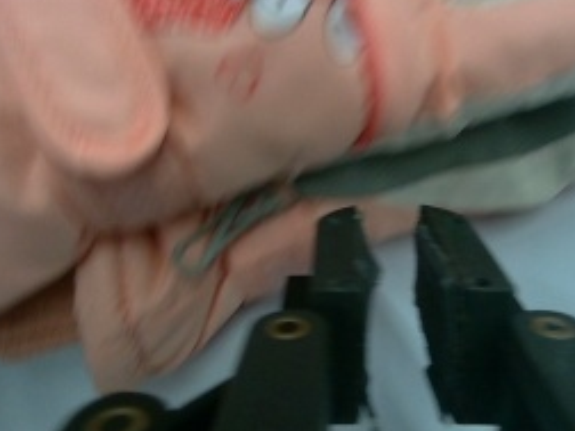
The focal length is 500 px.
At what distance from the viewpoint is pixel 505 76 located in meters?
0.121

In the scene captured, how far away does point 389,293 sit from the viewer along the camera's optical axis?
142 mm

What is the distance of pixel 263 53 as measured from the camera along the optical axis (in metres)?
0.111

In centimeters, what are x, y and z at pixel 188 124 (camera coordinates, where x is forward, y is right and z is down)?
(11.5, -2.2, -2.0)

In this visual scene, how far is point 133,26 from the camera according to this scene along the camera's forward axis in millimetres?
111

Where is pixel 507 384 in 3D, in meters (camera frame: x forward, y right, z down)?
(0.067, 0.031, 0.024)

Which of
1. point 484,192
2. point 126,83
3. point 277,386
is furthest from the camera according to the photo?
point 484,192

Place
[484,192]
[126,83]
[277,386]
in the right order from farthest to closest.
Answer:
1. [484,192]
2. [126,83]
3. [277,386]

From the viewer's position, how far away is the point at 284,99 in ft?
0.375

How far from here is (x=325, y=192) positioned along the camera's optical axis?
0.137m

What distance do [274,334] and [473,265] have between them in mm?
34

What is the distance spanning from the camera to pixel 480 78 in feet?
0.398

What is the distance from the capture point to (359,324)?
2.95 inches

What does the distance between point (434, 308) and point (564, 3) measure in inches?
3.64

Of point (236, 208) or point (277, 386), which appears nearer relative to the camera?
point (277, 386)

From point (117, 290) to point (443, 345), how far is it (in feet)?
0.286

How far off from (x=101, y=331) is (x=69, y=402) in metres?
0.039

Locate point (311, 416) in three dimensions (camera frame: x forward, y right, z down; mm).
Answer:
(54, 3, 22)

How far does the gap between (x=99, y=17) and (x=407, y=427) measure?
4.86 inches

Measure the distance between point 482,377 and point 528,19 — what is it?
9.2 centimetres

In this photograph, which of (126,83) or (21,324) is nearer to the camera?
(126,83)

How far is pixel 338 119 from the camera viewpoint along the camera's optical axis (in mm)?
118

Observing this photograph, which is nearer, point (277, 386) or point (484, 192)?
point (277, 386)
